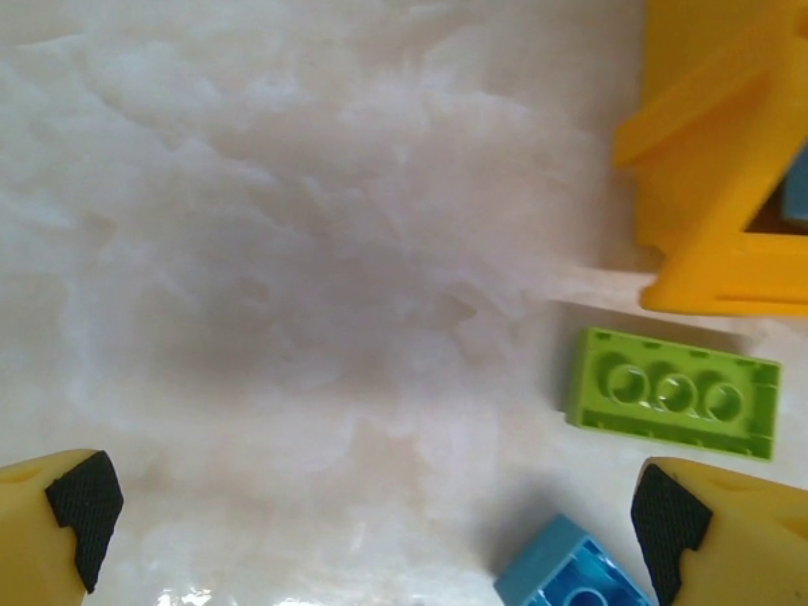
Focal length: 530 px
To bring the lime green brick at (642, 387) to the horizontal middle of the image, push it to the left.
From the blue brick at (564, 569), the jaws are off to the left as seen in the photo.
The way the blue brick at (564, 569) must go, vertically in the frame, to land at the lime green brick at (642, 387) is up.
